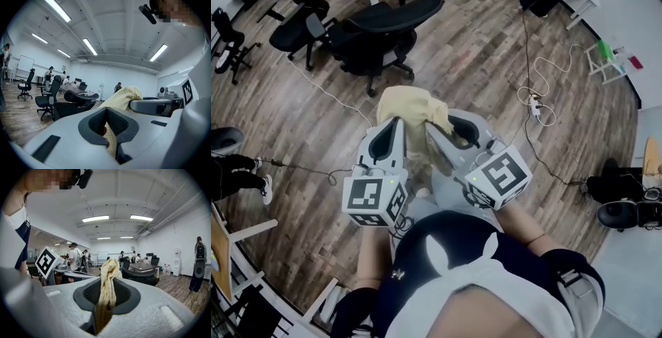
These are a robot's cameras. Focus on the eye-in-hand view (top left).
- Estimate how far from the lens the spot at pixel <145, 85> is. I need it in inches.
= 127.2
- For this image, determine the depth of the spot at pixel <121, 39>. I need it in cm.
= 228.0
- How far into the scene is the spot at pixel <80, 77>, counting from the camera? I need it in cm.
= 460.3
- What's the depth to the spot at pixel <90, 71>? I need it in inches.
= 174.1
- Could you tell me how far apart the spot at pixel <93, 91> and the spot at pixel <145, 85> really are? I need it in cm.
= 427.2
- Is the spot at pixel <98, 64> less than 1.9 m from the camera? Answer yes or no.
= No
